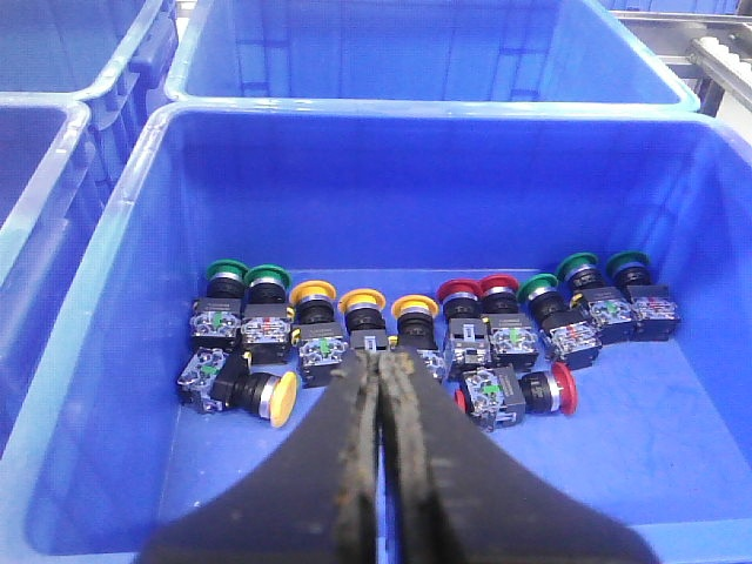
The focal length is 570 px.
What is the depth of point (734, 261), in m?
0.417
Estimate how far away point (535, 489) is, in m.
0.066
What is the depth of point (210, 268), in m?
0.467
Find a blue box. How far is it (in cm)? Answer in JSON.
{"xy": [327, 55], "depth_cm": 71.6}
